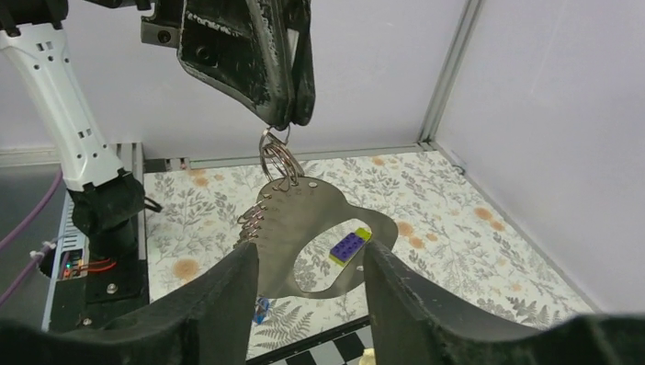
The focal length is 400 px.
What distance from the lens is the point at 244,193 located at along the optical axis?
0.776m

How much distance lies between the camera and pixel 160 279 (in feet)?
1.922

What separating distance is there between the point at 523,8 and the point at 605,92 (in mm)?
245

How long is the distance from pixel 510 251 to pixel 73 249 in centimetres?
77.0

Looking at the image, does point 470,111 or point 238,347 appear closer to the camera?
point 238,347

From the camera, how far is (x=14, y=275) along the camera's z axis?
0.548 metres

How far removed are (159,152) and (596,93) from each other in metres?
0.853

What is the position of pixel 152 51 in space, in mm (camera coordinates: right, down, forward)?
(-320, -245, 747)

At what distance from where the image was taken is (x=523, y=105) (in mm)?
820

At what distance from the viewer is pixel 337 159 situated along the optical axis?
925mm

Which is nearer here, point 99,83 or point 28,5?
point 28,5

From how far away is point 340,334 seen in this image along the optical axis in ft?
1.774

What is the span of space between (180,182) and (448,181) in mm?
589

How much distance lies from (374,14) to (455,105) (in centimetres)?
31.8

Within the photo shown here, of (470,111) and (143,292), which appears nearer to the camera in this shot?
(143,292)

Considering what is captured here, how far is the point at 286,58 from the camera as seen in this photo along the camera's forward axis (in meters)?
0.143

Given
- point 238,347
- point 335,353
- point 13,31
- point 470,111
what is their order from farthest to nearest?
point 470,111 → point 335,353 → point 13,31 → point 238,347

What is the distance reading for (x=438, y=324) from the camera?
72mm

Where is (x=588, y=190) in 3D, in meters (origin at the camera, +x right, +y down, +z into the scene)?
(0.469, 0.015, 0.707)

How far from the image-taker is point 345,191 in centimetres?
82.7

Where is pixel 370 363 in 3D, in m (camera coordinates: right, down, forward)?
(0.062, 0.234, 0.504)

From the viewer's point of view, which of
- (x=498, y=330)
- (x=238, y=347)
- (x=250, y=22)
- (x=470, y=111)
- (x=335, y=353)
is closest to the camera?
(x=498, y=330)

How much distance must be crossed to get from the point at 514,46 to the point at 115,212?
31.57 inches
